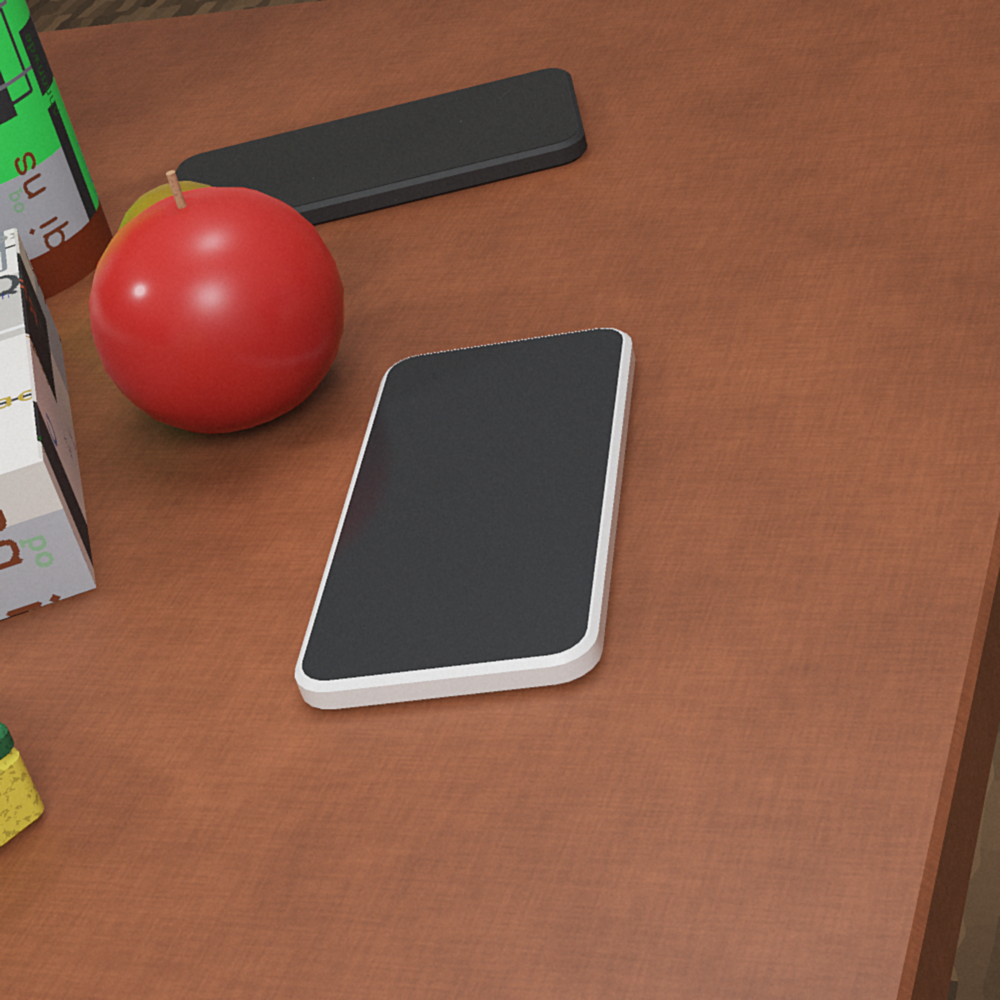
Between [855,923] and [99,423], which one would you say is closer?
[855,923]

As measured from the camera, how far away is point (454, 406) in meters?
0.559

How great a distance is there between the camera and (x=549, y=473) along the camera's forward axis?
1.708 ft

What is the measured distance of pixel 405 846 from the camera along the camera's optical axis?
43.2cm

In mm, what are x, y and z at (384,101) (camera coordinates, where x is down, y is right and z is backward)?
(-145, -42, -770)

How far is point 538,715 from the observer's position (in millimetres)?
457

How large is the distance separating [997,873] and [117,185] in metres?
0.786

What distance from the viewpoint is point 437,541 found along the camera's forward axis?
0.507m

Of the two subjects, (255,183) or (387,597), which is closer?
(387,597)

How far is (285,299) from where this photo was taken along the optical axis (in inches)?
21.92

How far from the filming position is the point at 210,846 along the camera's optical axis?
0.446 metres

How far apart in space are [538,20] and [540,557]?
367 millimetres

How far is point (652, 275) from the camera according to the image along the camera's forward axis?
2.005ft

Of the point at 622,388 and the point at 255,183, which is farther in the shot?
the point at 255,183

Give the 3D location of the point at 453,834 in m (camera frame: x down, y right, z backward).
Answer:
(0.068, -0.009, -0.431)

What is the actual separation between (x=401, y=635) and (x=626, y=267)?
0.182 meters

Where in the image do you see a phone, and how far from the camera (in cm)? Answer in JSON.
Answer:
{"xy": [476, 525], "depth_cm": 50.9}

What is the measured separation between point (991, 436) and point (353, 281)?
0.744 ft
